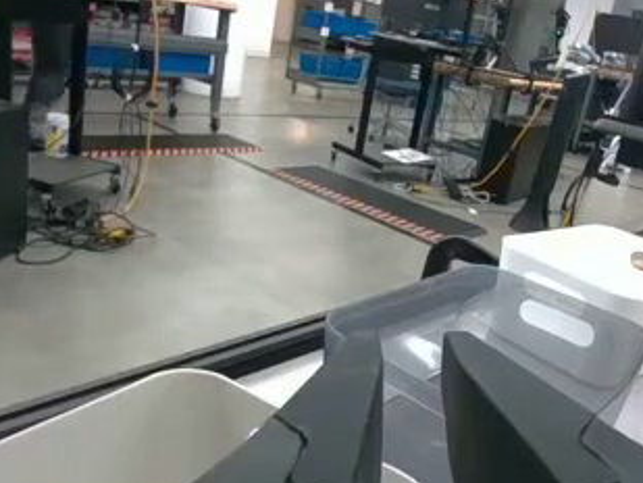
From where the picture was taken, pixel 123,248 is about 2.86 meters away.
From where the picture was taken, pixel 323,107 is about 6.20 meters away.
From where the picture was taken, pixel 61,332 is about 2.14 meters away.
